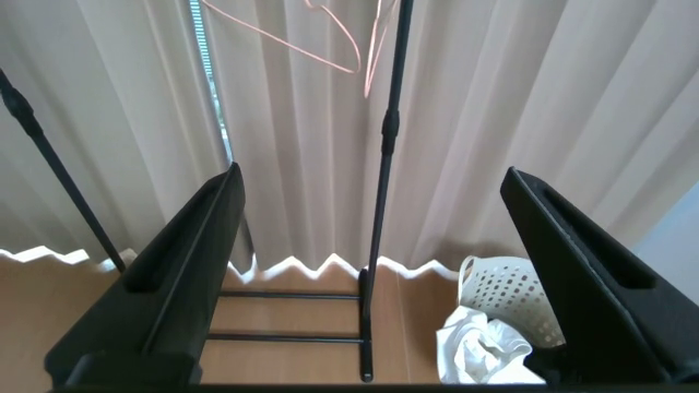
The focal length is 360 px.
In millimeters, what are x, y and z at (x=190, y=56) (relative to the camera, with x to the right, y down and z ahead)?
(-351, -316, 786)

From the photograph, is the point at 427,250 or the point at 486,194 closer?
the point at 486,194

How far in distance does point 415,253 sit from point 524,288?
0.384 m

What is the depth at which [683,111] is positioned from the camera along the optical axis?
929mm

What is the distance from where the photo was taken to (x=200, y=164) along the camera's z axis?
42.14 inches

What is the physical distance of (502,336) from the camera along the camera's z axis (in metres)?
0.934

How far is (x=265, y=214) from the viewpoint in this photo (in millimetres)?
1185

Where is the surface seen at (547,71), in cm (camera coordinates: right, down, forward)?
(46.8, -29.7, 82.8)

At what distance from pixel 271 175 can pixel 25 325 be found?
102.3cm

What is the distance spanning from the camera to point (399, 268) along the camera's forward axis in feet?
4.732

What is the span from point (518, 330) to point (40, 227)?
1.759 metres

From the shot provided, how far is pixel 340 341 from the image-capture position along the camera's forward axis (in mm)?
1219

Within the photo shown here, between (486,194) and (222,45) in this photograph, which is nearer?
(222,45)

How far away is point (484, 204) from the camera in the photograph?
1.153 m

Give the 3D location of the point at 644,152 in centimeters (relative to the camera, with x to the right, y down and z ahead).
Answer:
(86.2, -13.3, 102.4)

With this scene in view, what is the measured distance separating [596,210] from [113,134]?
153.4 centimetres

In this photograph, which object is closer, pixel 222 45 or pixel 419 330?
pixel 222 45

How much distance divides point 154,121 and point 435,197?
2.749 ft

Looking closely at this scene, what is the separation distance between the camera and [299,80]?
846 millimetres

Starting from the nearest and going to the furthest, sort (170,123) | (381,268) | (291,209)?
(170,123) < (291,209) < (381,268)

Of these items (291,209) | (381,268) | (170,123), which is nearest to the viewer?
(170,123)

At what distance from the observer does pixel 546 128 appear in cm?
95.7

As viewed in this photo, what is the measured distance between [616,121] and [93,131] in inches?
55.87
